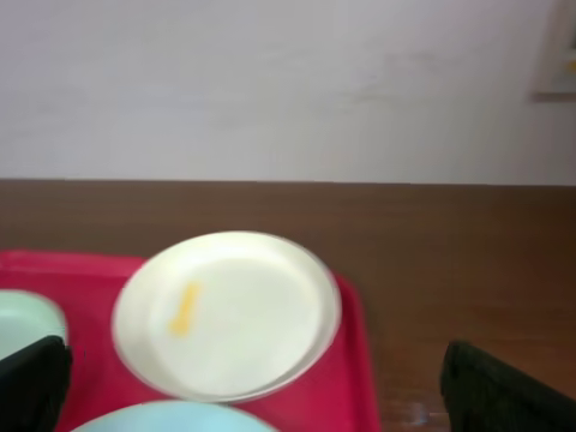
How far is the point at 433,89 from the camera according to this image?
1.875 ft

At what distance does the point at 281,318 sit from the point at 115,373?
0.141 m

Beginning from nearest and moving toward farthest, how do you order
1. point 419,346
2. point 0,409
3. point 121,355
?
point 0,409
point 121,355
point 419,346

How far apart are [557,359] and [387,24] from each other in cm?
42.9

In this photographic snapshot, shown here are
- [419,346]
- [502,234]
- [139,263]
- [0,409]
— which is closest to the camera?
[0,409]

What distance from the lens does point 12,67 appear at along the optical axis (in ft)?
1.804

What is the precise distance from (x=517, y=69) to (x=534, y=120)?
8.4cm

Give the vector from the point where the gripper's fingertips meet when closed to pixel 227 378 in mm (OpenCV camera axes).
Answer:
(-37, 87, 192)

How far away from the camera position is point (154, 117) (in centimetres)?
58.5

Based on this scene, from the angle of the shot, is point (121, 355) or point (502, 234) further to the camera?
point (502, 234)

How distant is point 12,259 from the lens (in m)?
0.403

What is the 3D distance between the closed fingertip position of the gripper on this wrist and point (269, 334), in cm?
23.9

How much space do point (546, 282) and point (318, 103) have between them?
0.357 m

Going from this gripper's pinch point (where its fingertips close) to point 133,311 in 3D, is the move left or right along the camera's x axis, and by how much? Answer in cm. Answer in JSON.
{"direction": "left", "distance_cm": 12.4}

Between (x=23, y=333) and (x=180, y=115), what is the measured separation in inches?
14.79

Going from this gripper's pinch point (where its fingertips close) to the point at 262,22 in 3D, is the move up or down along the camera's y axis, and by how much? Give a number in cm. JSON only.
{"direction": "up", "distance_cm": 29.8}

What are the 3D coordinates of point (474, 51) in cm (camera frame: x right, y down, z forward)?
(25.2, -22.4, 54.8)

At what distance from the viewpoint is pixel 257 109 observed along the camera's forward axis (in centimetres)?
58.1

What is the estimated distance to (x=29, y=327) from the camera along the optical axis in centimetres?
32.3

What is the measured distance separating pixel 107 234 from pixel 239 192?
0.204 meters

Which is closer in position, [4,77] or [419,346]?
[419,346]

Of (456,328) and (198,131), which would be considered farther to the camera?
(198,131)

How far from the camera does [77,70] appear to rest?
0.552 metres

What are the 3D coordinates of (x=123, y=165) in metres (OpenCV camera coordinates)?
(-0.274, -0.085, 0.623)

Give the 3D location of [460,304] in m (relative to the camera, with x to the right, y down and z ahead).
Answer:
(0.163, 0.084, 0.386)

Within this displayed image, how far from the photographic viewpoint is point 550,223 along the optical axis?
532 mm

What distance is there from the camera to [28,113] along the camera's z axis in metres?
0.581
